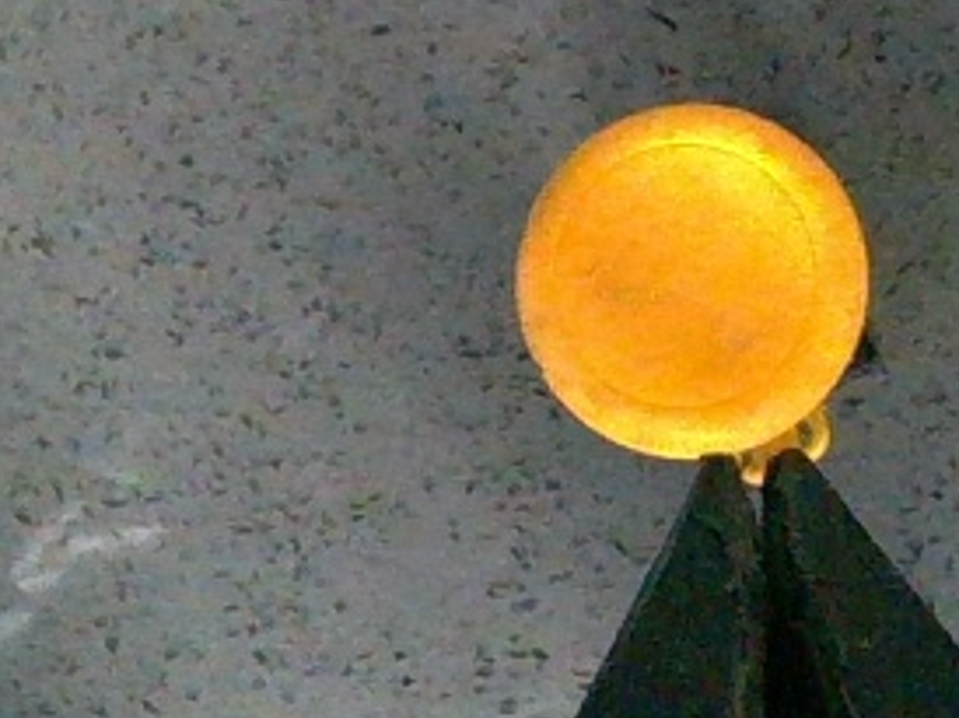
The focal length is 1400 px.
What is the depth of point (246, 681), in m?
0.220
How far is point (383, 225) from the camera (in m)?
0.227
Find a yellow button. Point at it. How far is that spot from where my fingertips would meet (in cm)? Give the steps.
Where the fingertips would meet: at (754, 494), depth ≈ 10.0 cm
Yellow button: at (694, 260), depth ≈ 14.1 cm
Ahead = object depth − fingertip depth = 14.1 − 10.0 = 4.1 cm
Right of the fingertips ≈ -0.3 cm
Down from the fingertips ≈ -1.4 cm
Total distance = √(ahead² + right² + down²) = √(4.1² + (-0.3)² + (-1.4)²) = 4.3 cm
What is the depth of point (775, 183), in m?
0.141
